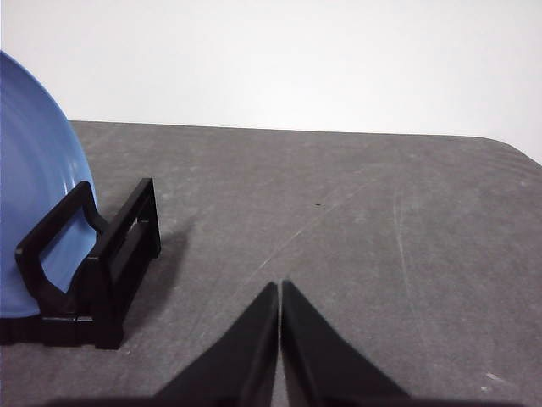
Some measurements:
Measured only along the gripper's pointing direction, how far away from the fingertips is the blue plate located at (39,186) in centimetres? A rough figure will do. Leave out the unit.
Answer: 21
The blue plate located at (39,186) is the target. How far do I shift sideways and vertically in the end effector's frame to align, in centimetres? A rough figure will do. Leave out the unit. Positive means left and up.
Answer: (20, -3)
